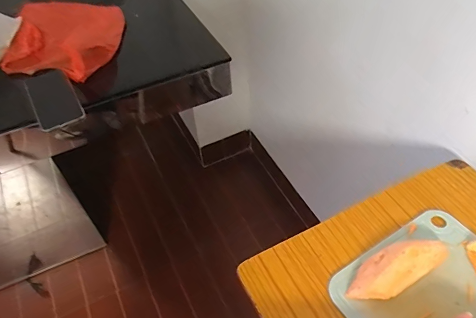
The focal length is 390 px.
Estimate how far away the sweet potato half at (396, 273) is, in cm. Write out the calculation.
Opposite edges: (352, 298), (434, 240)
Actual span ≈ 12.6 cm
Span in pixels = √((434 - 352)² + (298 - 240)²) = 100 px
Distance from the camera = focal length · actual span / span in pixels = 390 · 12.6 / 100 = 49.1 cm
